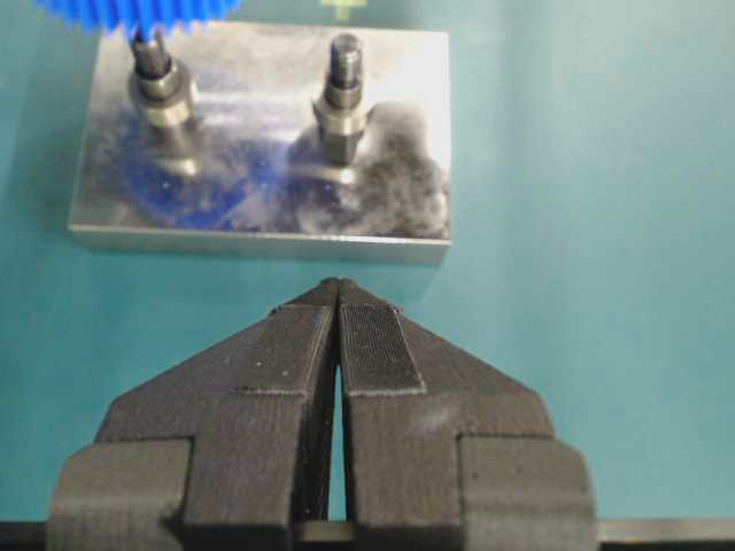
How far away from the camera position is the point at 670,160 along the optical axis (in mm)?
317

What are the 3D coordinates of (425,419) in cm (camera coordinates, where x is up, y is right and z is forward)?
(-1.7, 0.8, 8.3)

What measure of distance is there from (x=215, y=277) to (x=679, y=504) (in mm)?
196

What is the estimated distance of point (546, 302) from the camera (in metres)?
0.293

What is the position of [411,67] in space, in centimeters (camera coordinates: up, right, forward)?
(8.5, 2.4, 30.6)

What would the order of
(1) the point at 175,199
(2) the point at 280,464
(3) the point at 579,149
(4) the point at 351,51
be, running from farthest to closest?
(3) the point at 579,149
(1) the point at 175,199
(4) the point at 351,51
(2) the point at 280,464

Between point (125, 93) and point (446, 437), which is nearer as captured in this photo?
point (446, 437)

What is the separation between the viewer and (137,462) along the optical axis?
7.7 centimetres

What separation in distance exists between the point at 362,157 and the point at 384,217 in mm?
27

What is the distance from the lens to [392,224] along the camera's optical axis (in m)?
0.281

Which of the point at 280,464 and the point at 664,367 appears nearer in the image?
the point at 280,464

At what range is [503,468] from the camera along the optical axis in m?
0.076

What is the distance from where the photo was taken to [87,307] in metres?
0.287

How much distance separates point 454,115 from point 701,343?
13.9cm

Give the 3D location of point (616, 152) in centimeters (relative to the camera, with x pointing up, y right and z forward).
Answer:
(5.2, 11.4, 31.7)

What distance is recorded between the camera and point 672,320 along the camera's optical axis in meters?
0.292

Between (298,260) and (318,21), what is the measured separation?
11.8 centimetres

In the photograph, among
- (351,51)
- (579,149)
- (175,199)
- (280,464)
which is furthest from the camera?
(579,149)

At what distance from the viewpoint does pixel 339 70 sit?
24.9 centimetres

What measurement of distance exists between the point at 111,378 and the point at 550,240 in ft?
0.601

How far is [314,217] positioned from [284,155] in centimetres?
2.9

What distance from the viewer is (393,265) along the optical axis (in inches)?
11.67

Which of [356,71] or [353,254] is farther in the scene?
[353,254]
